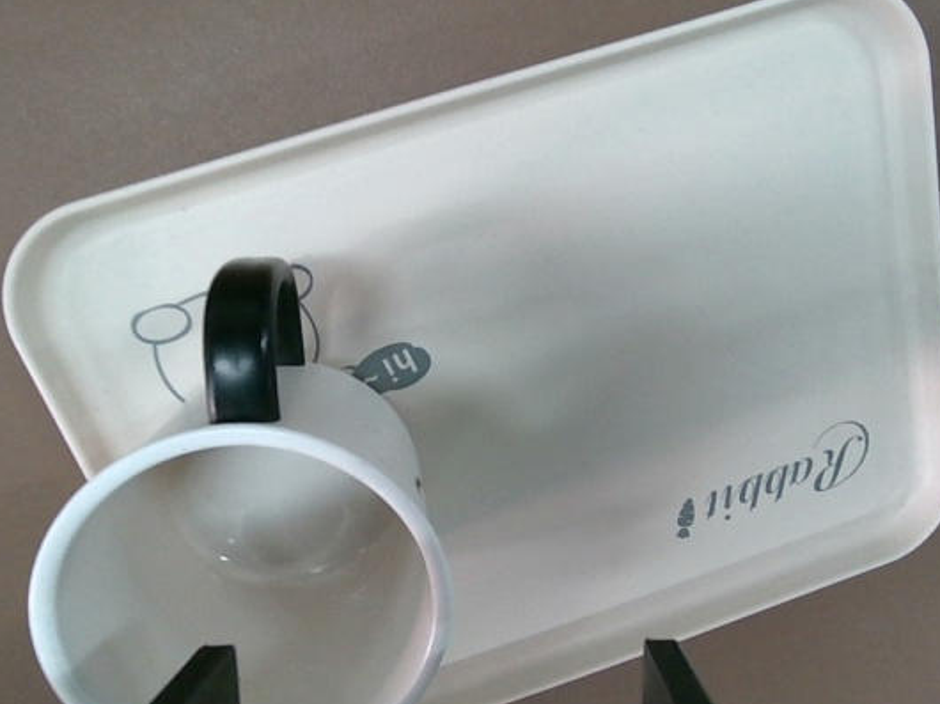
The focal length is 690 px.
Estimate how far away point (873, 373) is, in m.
0.268
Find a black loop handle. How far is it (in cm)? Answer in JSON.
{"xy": [254, 337], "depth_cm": 15.7}
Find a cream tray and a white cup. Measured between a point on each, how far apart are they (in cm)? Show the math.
Cream tray: at (660, 320), depth ≈ 24.7 cm
White cup: at (243, 566), depth ≈ 24.2 cm
Offset in the image plane ≈ 17.2 cm
Depth offset = 24.7 − 24.2 = 0.5 cm
Distance = √(offset in the image plane² + depth offset²) = √(17.2² + 0.5²) = 17.2 cm
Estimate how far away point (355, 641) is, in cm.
20.9
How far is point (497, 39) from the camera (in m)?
0.214
